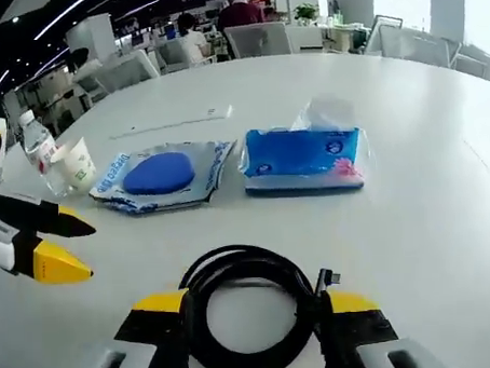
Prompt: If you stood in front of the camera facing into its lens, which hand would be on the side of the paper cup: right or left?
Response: Right

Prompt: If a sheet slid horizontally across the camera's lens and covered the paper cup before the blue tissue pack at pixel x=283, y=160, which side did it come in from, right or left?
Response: Left

